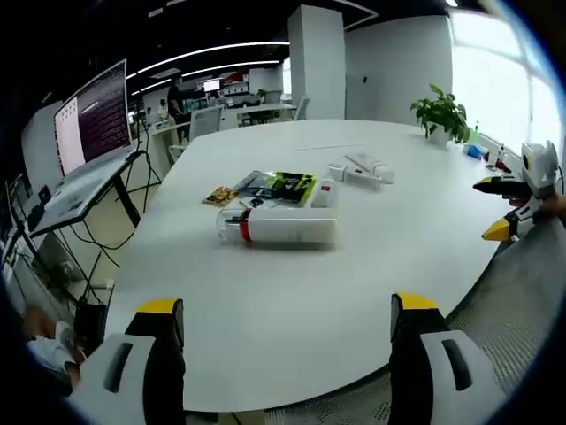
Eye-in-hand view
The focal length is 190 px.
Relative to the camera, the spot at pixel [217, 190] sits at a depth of 15.5 in.
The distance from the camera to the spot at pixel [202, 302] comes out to 7.4 in.
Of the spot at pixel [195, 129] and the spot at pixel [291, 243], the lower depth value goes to the spot at pixel [291, 243].
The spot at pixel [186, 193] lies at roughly 15.8 in from the camera.
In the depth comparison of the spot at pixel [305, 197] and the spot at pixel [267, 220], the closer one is the spot at pixel [267, 220].
